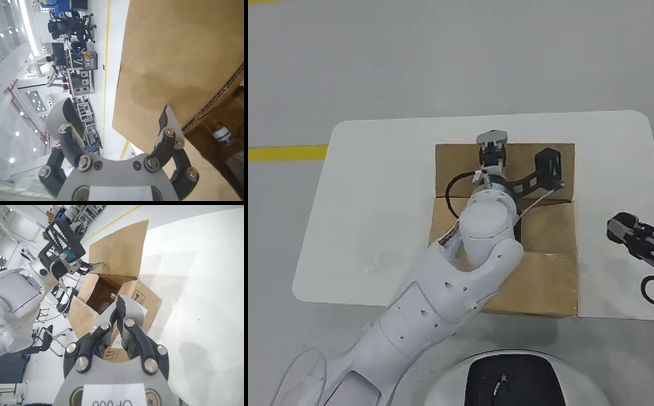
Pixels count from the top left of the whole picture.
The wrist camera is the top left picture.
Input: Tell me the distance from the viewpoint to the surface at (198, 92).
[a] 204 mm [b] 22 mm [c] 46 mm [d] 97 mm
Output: [d]
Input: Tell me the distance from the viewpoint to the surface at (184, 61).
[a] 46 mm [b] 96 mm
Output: [b]
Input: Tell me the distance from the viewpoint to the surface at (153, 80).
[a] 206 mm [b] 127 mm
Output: [b]
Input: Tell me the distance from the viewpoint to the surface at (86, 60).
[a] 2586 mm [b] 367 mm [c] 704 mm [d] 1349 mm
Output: [a]
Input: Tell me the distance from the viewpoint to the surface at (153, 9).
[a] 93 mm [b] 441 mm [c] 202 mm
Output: [a]
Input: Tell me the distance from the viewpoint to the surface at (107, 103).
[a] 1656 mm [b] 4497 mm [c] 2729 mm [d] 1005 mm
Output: [c]
